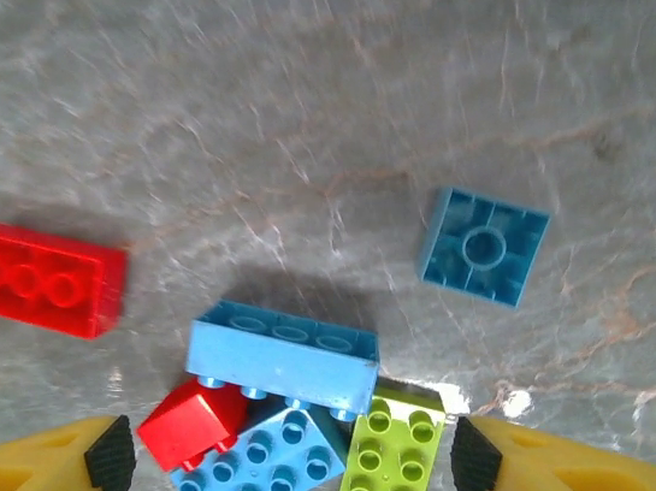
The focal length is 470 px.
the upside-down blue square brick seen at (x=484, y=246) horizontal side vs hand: right
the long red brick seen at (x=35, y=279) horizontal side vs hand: left
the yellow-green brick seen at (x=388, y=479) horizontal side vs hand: right
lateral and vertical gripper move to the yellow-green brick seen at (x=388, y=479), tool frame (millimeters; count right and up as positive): [37, -81]
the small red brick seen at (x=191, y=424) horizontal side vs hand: left
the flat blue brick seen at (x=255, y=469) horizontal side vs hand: left
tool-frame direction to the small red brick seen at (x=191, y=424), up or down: down
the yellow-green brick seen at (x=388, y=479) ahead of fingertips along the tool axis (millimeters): 56
